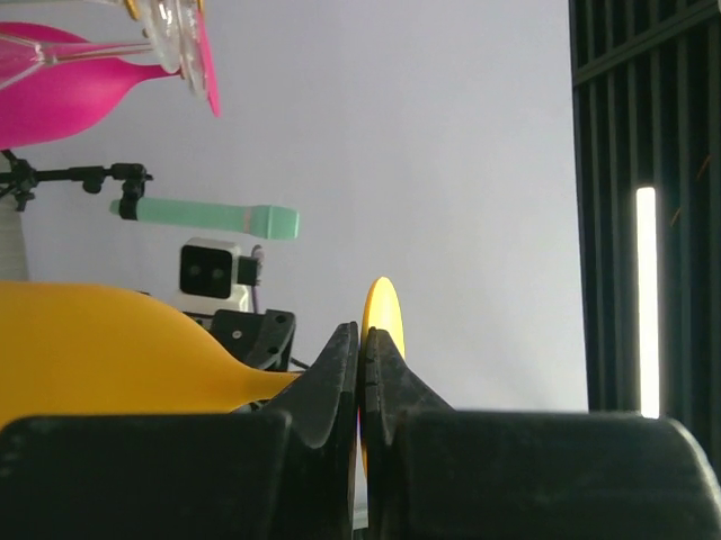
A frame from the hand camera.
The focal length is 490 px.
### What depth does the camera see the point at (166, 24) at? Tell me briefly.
Approximately 234 millimeters.

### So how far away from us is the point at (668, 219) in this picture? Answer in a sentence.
The depth is 2134 millimeters.

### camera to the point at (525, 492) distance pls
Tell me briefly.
Depth: 31 millimeters.

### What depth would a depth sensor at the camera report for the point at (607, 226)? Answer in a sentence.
It's about 2502 millimeters away.

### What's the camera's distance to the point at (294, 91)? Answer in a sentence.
I'd estimate 808 millimeters.

